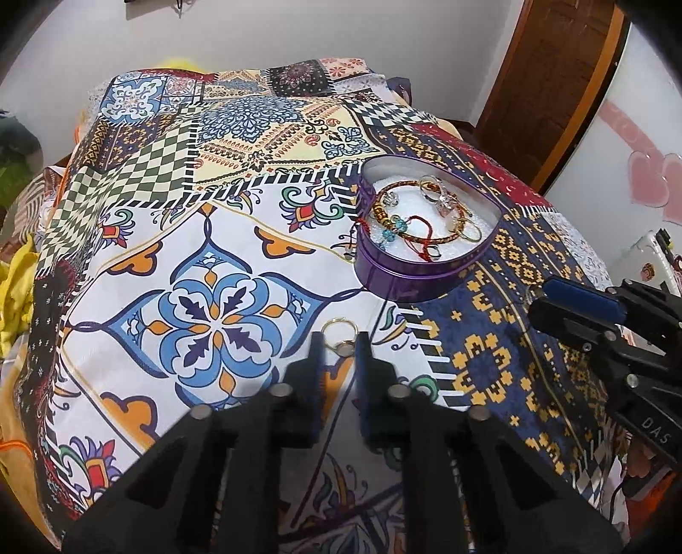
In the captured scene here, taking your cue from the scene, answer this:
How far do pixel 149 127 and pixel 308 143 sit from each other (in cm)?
31.5

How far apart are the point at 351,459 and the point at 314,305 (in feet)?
0.262

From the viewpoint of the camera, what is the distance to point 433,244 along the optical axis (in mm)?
143

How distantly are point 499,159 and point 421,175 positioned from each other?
2003 mm

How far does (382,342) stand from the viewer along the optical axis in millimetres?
130

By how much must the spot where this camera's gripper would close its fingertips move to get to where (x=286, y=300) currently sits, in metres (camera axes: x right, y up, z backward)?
(-0.029, 0.021, -0.006)

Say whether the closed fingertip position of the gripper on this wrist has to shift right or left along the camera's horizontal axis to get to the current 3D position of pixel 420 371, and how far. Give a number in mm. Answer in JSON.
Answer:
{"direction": "right", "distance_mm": 40}

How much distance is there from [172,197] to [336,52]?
1.400 m

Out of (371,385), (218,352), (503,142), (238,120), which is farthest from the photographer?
(503,142)

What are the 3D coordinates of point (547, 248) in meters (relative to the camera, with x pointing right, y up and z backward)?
(0.177, 0.023, -0.174)

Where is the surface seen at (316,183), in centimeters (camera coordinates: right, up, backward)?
(-2.0, 7.1, -19.6)

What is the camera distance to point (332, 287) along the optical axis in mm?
147

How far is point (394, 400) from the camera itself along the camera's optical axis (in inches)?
2.95

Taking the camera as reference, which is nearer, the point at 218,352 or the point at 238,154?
the point at 218,352

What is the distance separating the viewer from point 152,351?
0.310 feet

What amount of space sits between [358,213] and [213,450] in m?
0.167

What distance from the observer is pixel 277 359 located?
4.44 inches

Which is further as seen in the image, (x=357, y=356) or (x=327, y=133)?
(x=327, y=133)

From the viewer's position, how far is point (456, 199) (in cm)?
16.6

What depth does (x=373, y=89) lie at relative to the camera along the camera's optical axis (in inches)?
20.75

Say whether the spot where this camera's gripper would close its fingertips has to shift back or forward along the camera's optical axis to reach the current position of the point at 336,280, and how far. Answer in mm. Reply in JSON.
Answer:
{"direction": "forward", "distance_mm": 20}

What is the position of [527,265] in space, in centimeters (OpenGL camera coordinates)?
(14.0, 0.7, -16.2)

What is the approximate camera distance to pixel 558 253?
0.565 feet

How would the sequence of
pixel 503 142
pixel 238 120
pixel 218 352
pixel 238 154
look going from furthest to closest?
pixel 503 142 > pixel 238 120 > pixel 238 154 > pixel 218 352

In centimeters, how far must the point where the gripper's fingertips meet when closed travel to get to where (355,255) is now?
5.7

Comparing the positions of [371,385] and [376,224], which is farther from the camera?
[376,224]

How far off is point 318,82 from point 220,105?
1.289 feet
